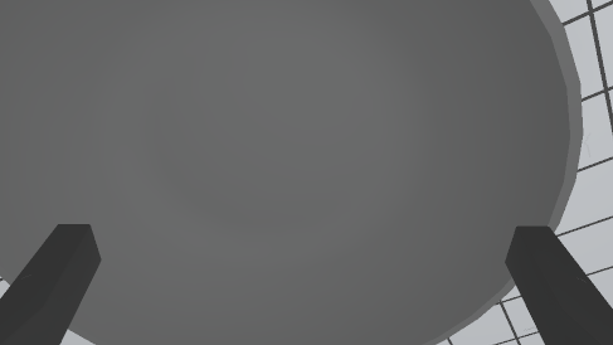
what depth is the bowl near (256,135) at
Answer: 6.0 inches
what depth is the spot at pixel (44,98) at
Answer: 5.1 inches
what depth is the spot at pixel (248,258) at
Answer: 7.0 inches
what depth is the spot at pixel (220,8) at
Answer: 5.1 inches
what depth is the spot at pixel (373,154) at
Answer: 6.2 inches
